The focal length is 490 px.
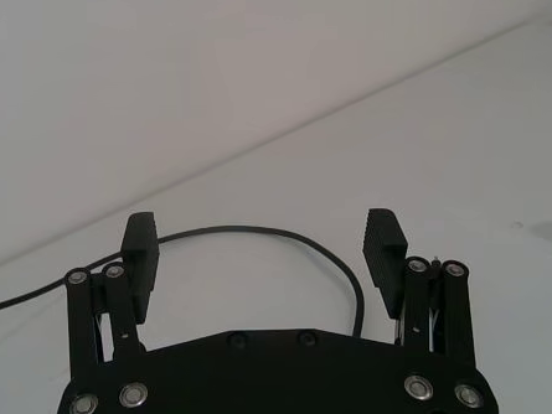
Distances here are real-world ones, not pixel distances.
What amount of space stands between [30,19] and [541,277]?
0.421 m

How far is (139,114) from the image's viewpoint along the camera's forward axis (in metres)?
0.456

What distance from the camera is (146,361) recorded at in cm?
11.7

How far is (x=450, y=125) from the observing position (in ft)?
1.647

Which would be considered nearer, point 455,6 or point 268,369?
point 268,369

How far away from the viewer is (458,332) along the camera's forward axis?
143 mm

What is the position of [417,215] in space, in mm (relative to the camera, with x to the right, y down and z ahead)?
(115, 6, 409)

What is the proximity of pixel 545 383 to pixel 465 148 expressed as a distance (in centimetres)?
24.3

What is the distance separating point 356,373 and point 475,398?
0.026 meters

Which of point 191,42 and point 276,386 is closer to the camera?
point 276,386

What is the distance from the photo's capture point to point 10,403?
1.131 feet

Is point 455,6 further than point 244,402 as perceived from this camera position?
Yes

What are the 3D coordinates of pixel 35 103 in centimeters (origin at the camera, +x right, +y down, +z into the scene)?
(-20.2, -8.7, 39.3)

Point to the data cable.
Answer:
(246, 229)

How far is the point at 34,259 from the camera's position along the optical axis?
1.494ft

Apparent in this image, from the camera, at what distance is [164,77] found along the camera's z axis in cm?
45.3

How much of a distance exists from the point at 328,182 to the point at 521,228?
174 millimetres

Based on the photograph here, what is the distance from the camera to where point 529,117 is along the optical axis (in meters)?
0.477
